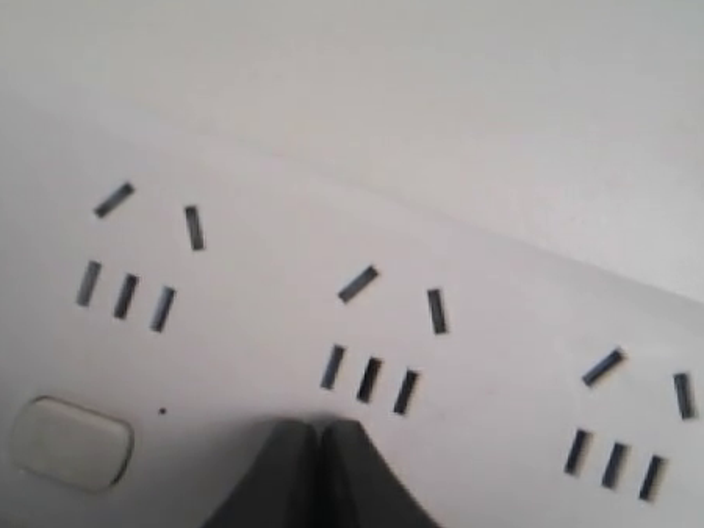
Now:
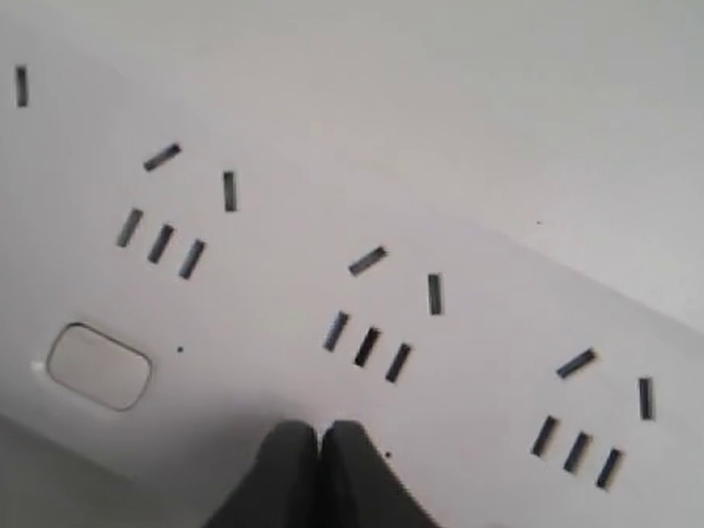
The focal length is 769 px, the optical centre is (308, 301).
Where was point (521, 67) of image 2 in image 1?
[305, 45]
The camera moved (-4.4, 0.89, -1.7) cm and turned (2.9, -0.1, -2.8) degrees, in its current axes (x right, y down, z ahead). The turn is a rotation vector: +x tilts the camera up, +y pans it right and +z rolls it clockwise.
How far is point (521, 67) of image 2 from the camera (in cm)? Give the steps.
Match in image 1: (305, 45)
Lens distortion: small
Without the rotation = (305, 45) rotated by (-2.9, 0.1, 2.8) degrees = (318, 88)
Parallax in x = 318 - 521 = -203 px
Pixels from centre = 318 - 308 = 10 px
Depth = (focal length * move right - pixels from centre * move ahead) / parallax = (769 * (-4.4) - 10 * (-1.7)) / (-203) = (-3383.6 - (-17)) / (-203) = -3366.6 / (-203) = 16.6 cm
